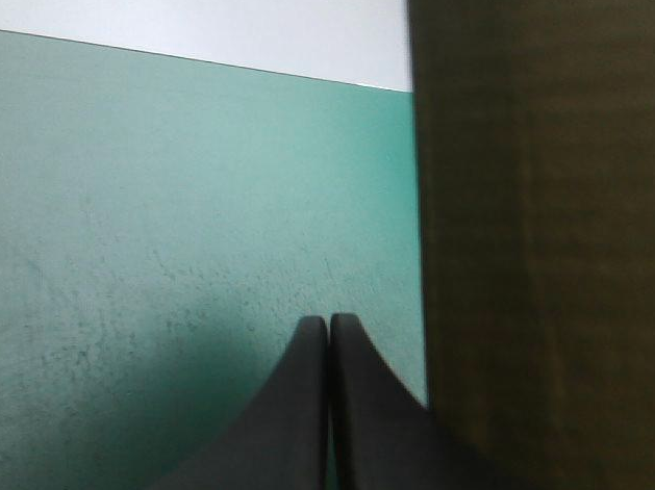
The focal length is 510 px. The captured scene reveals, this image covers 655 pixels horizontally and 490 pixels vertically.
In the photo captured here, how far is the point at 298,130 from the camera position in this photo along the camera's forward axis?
0.688 metres

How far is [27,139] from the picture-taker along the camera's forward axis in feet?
1.516

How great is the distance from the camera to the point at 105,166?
49.5 cm

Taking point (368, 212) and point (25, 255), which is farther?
point (368, 212)

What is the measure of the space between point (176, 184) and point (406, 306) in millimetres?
314

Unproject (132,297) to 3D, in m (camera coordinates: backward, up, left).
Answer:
(-0.454, -0.045, 0.170)

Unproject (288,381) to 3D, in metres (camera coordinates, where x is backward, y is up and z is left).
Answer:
(-0.089, -0.023, 0.007)

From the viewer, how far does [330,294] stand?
586 mm

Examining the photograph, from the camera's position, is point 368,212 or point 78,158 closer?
point 78,158

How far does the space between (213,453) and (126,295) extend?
16.35 inches

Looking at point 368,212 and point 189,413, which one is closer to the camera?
point 189,413

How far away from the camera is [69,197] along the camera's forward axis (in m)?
0.461

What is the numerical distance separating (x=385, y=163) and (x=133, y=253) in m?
0.420

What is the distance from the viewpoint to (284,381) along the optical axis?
0.291 ft

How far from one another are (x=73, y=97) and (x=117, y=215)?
137 mm

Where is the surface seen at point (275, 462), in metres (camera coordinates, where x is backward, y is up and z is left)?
(-0.065, -0.027, 0.006)

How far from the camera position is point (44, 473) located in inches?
14.36

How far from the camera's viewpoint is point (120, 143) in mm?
516

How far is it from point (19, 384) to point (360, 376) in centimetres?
37.5

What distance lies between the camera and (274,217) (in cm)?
59.0

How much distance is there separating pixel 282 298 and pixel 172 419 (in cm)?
16.6
